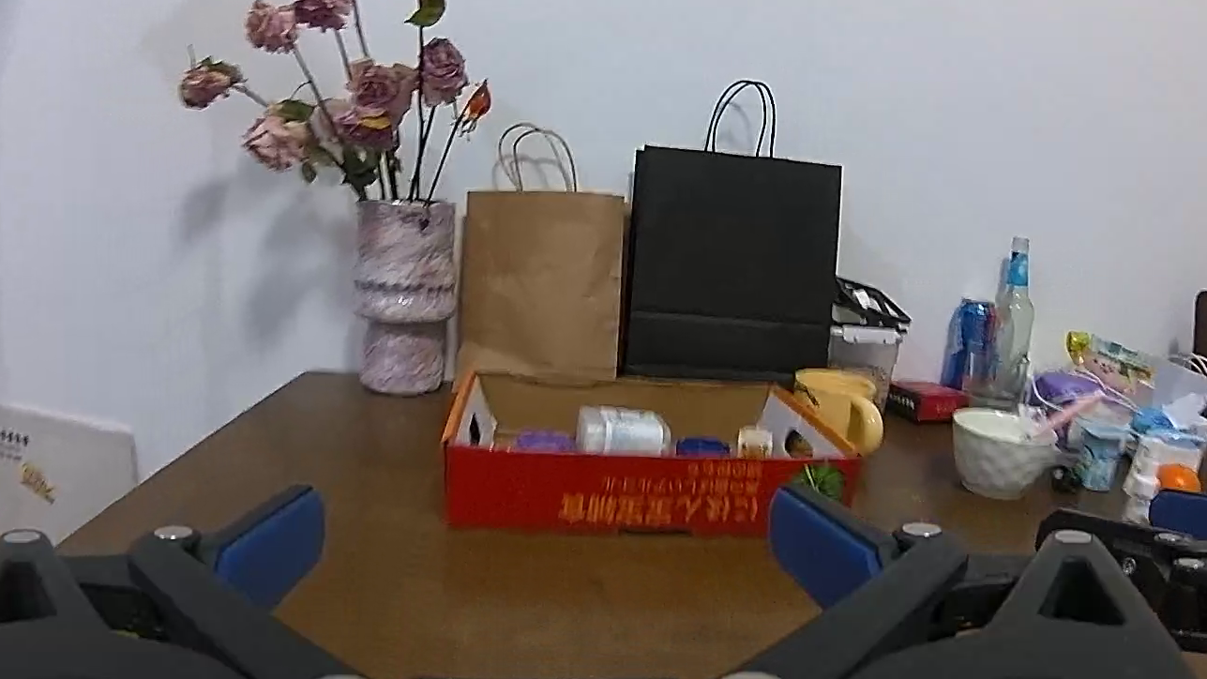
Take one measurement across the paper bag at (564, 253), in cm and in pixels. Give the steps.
Physical size ≈ 20.8 cm
Edges: (463, 248), (623, 257)
Apparent size = √((623 - 463)² + (257 - 248)²) = 160 px
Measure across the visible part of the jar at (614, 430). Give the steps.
Physical size ≈ 9.1 cm
Edges: (576, 430), (670, 432)
Apparent size = √((670 - 576)² + (432 - 430)²) = 94 px
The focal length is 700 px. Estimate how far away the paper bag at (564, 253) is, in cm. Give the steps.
Depth = focal length · physical size / apparent size = 700 · 20.8 / 160 = 91.0 cm
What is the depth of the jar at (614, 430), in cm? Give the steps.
Depth = focal length · physical size / apparent size = 700 · 9.1 / 94 = 67.8 cm
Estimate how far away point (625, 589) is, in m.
0.443
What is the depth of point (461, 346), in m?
0.912
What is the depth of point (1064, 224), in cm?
89.4
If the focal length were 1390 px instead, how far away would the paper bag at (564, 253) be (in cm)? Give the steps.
Depth = focal length · physical size / apparent size = 1390 · 20.8 / 160 = 180.7 cm
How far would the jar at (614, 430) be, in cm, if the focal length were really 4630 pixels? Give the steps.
Depth = focal length · physical size / apparent size = 4630 · 9.1 / 94 = 448.2 cm
